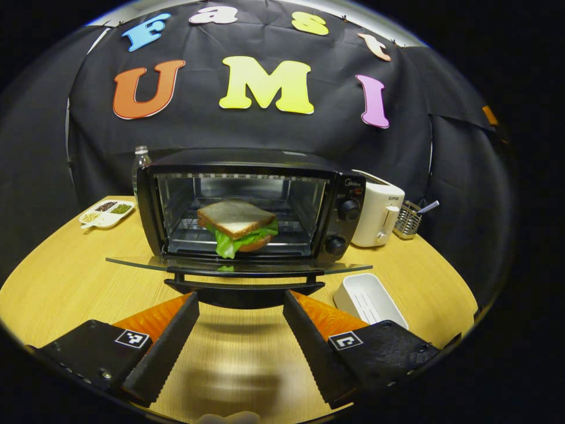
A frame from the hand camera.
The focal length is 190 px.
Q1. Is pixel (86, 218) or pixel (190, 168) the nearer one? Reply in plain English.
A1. It looks like pixel (190, 168) is nearer.

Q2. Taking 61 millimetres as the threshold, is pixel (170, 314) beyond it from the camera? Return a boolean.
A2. true

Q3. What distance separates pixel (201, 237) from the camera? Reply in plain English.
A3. 288 millimetres, roughly.

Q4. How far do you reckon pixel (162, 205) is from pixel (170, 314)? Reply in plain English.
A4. 204 millimetres or so.

